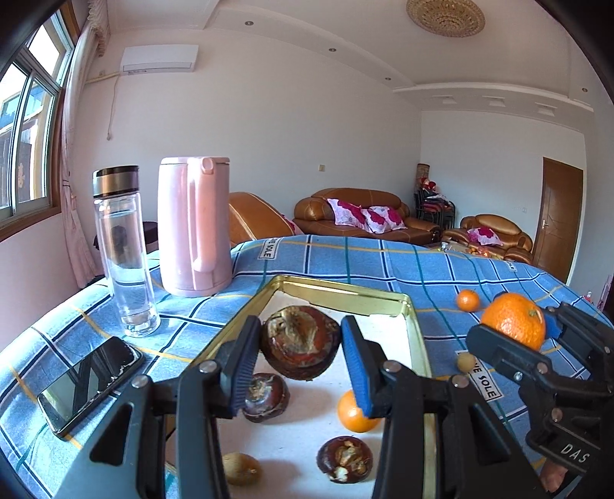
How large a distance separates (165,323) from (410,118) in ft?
16.195

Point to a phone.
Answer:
(90, 384)

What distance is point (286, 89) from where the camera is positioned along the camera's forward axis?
2.261m

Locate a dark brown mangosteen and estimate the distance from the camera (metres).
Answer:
(301, 342), 0.105 metres

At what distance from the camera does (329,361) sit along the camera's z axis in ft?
0.345

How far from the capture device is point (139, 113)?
152.4 centimetres

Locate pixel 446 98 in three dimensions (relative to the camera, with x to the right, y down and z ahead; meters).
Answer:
(2.575, -2.884, 2.753)

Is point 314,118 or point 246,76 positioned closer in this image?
point 246,76

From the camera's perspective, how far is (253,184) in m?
2.494

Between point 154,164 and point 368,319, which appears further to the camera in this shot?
point 154,164

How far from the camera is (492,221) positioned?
9.186 ft

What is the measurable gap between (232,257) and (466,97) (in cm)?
448.5

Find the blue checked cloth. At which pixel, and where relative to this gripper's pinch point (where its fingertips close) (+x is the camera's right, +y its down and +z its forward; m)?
(364,260), offset (0.129, -0.039, 0.328)

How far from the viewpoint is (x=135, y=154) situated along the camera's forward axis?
1670 mm

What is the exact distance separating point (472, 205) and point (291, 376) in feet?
15.063

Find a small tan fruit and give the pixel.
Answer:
[240, 468]

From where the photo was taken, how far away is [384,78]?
2757mm

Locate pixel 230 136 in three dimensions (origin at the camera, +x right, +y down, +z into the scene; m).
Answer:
(-0.742, -1.332, 2.146)

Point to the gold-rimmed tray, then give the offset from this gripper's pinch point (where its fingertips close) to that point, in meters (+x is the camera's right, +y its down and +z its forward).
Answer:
[417,337], offset (0.128, 0.047, 0.094)

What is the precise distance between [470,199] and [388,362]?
4599 mm

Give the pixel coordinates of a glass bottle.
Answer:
(122, 252)

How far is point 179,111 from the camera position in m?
1.747

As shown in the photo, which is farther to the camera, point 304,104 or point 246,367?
point 304,104
